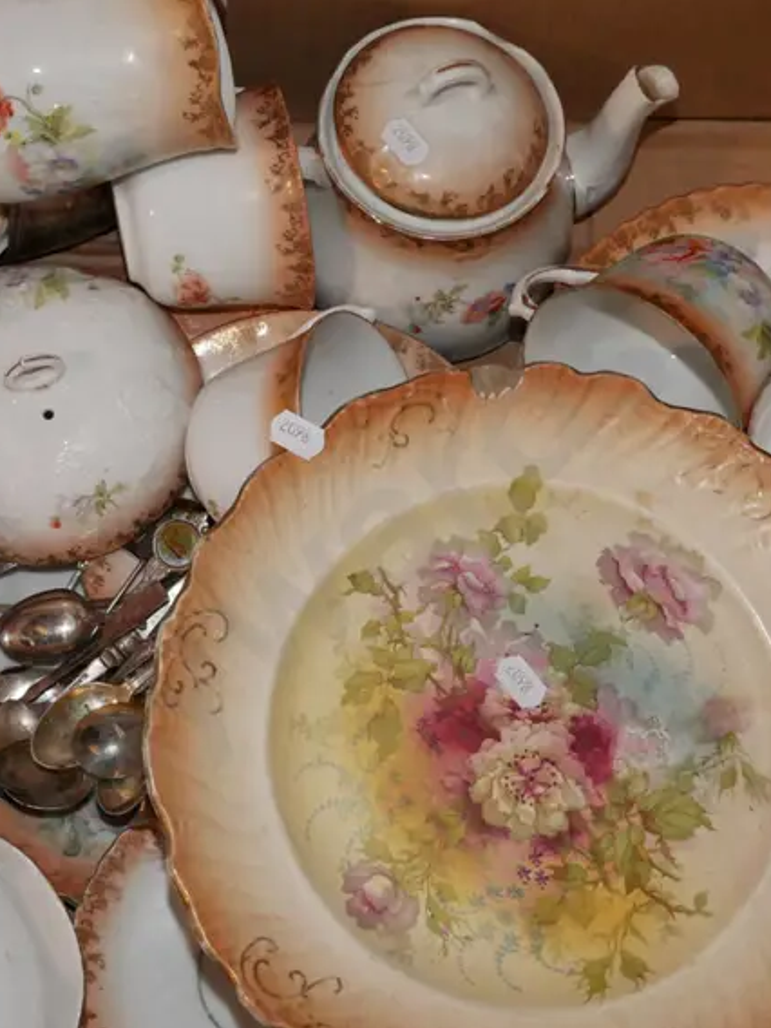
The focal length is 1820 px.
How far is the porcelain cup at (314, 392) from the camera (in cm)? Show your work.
Edge pixels: (192, 491), (416, 341)
Actual size ≈ 9.8 cm
Size in pixels = sqrt((416 - 192)^2 + (491 - 341)^2) = 270 px
Depth = focal length * actual size / size in pixels = 1820 * 9.8 / 270 = 66.1 cm
